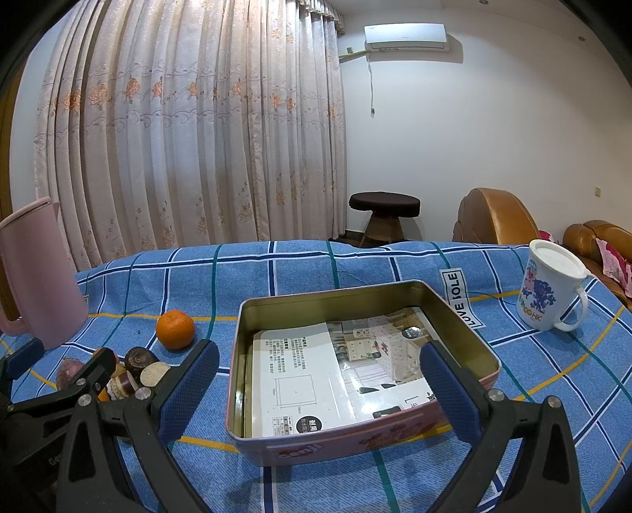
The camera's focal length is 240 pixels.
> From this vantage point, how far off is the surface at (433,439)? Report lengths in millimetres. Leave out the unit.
137
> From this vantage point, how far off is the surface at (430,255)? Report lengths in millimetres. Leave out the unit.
304
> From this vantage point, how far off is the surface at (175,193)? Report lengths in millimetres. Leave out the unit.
993
